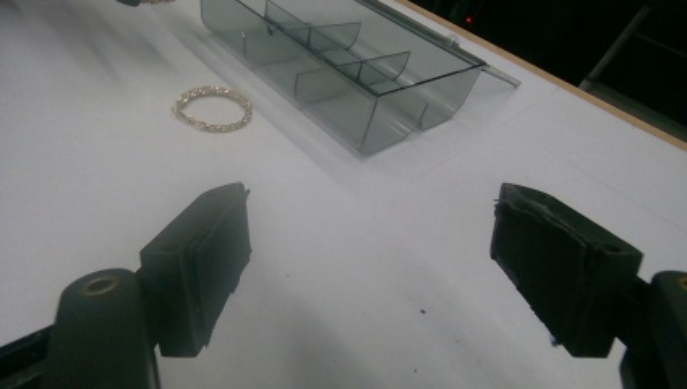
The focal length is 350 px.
Q1. Of the point at (345, 354) and the point at (146, 175), which is a longer way from the camera? Format: JSON
A1. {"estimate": "point at (146, 175)"}

Q2. How far from the camera would you say the point at (182, 206) is in cm? A rough figure will do. Format: JSON
A2. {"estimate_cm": 16}

Q3. Is it the point at (644, 18) or the point at (358, 284) that's farther from the camera? Format: JSON
A3. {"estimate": "point at (644, 18)"}

